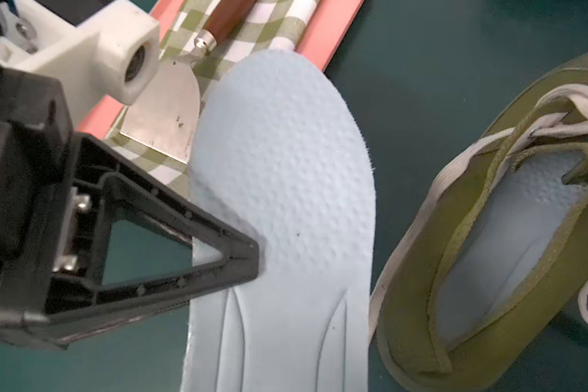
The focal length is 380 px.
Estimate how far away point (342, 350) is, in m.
0.14
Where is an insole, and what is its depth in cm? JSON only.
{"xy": [290, 192], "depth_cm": 15.2}
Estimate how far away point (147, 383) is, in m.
0.29
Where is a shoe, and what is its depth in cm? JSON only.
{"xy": [514, 240], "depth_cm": 24.5}
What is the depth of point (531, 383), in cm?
23.3
